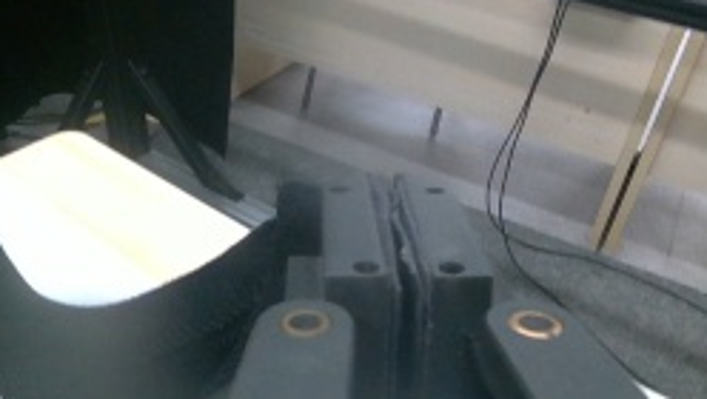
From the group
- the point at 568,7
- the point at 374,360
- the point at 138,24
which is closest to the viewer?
the point at 374,360

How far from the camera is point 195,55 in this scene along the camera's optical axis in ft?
4.623

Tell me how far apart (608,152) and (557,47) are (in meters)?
0.262

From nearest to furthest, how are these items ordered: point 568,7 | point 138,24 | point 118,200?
1. point 118,200
2. point 568,7
3. point 138,24

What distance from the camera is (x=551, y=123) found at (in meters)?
1.410

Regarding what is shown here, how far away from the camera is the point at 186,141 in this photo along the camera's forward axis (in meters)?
1.547

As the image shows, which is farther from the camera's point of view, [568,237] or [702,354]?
[568,237]

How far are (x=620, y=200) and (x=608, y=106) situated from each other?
0.229 metres

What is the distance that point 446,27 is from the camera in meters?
1.415

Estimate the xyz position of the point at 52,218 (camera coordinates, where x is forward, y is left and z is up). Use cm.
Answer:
(48.9, 24.4, -1.5)

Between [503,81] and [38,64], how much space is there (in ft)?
3.746

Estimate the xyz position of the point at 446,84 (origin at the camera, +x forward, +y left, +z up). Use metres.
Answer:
(1.487, -0.221, 0.277)

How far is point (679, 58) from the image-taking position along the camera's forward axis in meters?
1.210

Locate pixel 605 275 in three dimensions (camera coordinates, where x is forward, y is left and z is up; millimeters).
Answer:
(1465, -585, -175)

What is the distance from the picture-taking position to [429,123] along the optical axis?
193.9 centimetres

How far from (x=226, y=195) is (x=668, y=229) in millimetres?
1134

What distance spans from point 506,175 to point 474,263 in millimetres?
1564

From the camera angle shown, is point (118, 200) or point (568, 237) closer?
point (118, 200)

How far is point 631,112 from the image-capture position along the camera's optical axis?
4.291 ft

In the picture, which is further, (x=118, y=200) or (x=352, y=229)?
(x=118, y=200)

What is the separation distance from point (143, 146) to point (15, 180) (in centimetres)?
119.9

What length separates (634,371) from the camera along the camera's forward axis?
125.3 cm

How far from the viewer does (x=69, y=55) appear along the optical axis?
1.584 meters
